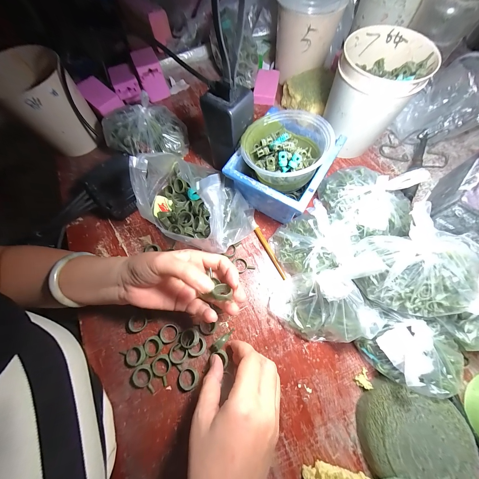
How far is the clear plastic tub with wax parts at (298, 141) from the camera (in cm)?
28.3
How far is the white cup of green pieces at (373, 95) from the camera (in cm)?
32.1
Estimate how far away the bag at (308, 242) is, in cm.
28.8
